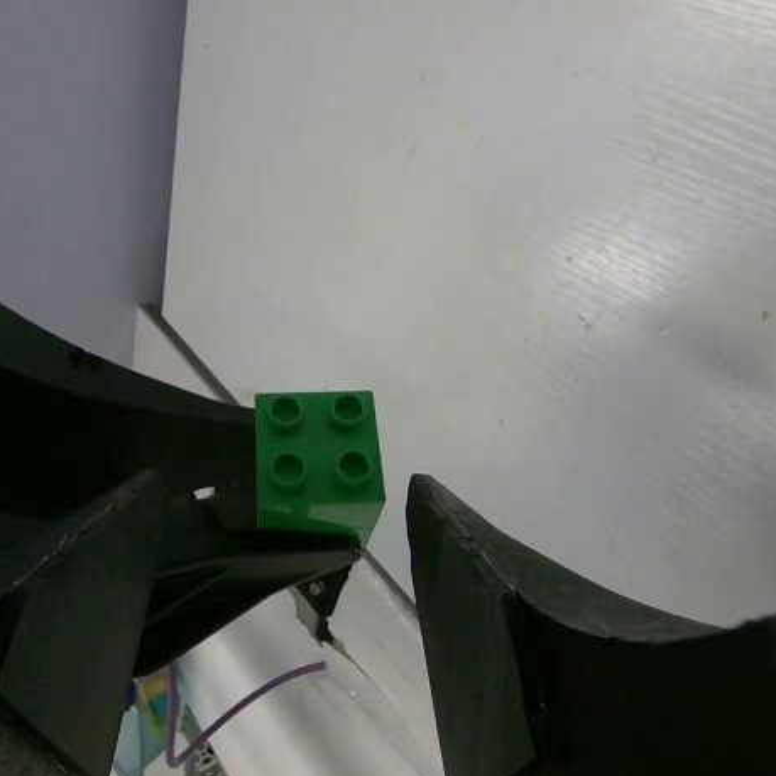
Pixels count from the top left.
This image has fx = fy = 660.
[request] Is the breadth of the studded green lego seen at (318, 443) smaller than 45mm? Return a boolean.
[reply] True
[request] I'd like the distance from the camera to the studded green lego seen at (318, 443). Use mm. Digits only.
[reply] 174
